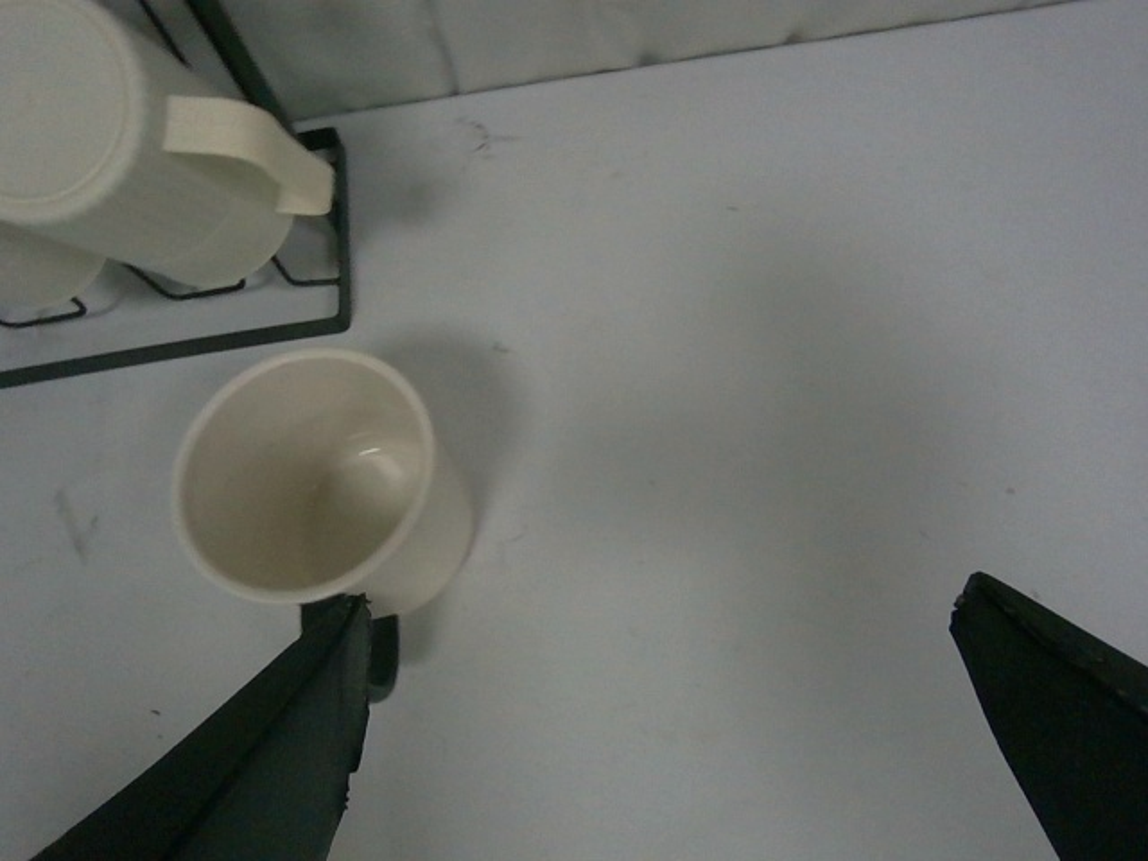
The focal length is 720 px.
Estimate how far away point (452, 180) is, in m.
0.398
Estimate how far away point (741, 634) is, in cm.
29.7
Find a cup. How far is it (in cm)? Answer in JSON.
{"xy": [140, 169], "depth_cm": 22.4}
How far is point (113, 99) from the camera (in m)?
0.217
